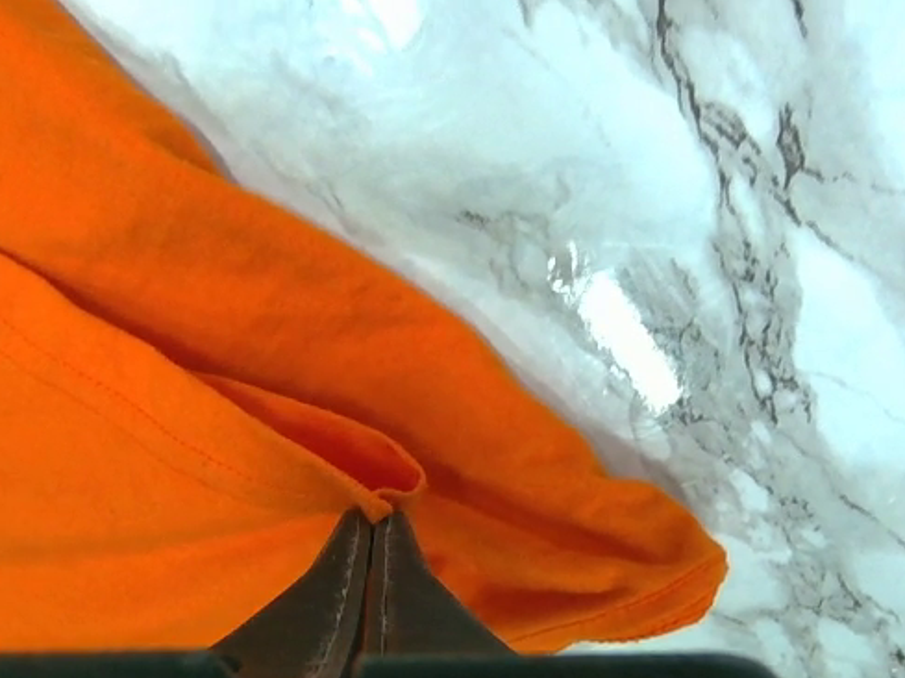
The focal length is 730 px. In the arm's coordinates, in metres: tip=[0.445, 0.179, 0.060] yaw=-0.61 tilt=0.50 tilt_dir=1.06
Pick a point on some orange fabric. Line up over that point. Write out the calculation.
Orange fabric: pixel (108, 386)
Where the gripper would land: (386, 476)
Error right in the picture ≈ -0.067 m
Error up in the picture ≈ 0.020 m
Picture right, in the arm's axes = (cos(yaw), sin(yaw)) = (cos(-0.61), sin(-0.61)) = (0.820, -0.573)
Picture up, in the arm's axes = (-sin(yaw), cos(yaw)) = (0.573, 0.820)
Move = error right × picture right + error up × picture up = -0.067 × (0.820, -0.573) + 0.020 × (0.573, 0.820) = (-0.043, 0.055) m
Goal = tip + move = (0.445, 0.179) + (-0.043, 0.055) = (0.402, 0.234) m
Distance to move = √((-0.043)² + 0.055²) = 0.070 m
Lined up before the move (within 0.02 m)? 0.070 ≥ 0.02, so no
